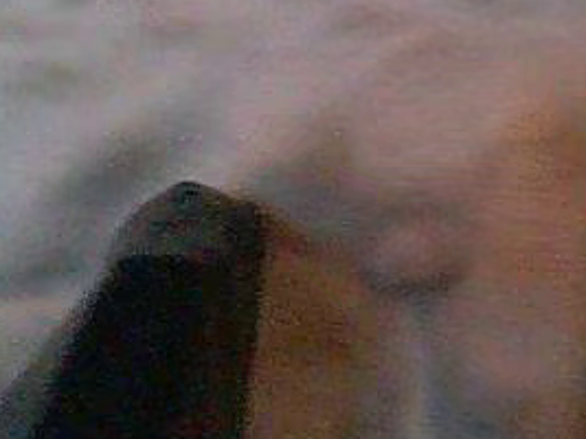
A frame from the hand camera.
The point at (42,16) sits 127 mm from the camera.
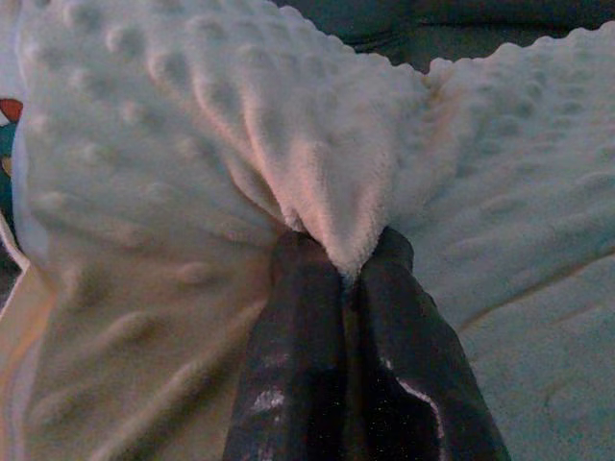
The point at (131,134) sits 100 mm from the camera.
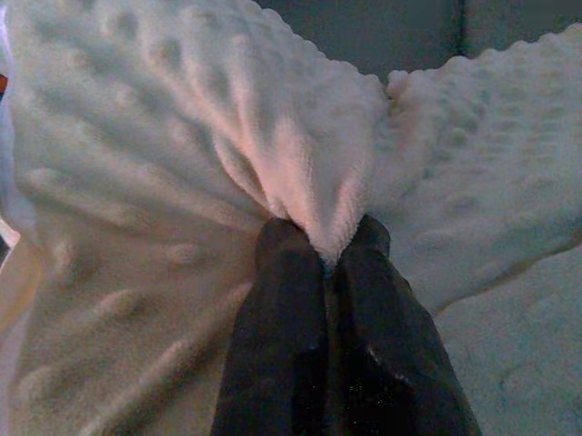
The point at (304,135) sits 97 mm from the camera.
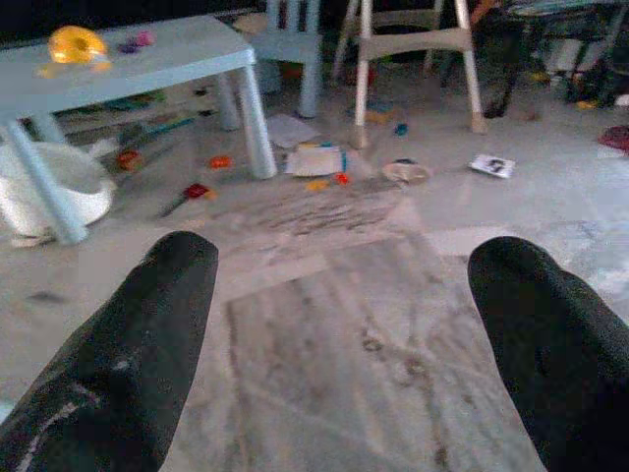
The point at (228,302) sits 1002 mm from the camera.
